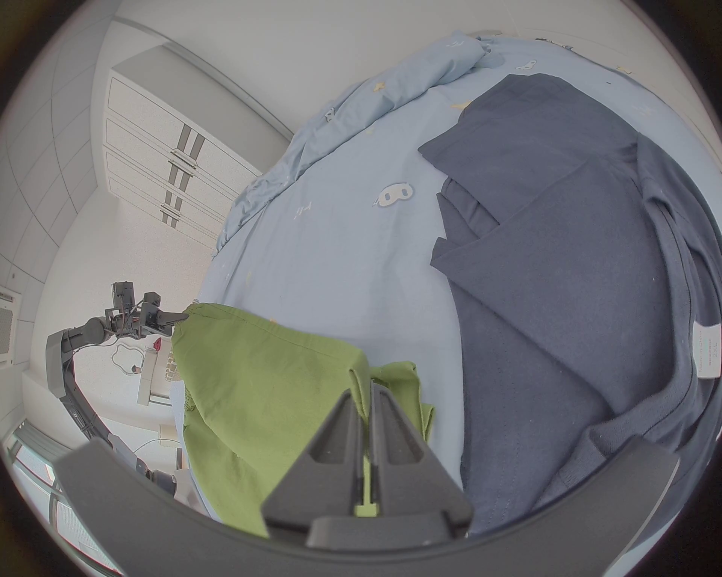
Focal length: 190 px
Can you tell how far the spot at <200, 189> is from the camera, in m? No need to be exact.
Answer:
The camera is 1.19 m from the spot at <200, 189>.
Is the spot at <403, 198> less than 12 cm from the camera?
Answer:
no
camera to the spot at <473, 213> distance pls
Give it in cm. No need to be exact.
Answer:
I'd say 14 cm.
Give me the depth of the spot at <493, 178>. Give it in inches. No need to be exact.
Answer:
The depth is 5 in.
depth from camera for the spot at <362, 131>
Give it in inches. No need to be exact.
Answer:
Roughly 15 in from the viewpoint.
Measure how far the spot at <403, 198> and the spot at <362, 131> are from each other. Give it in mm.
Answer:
Around 344 mm, point to point.
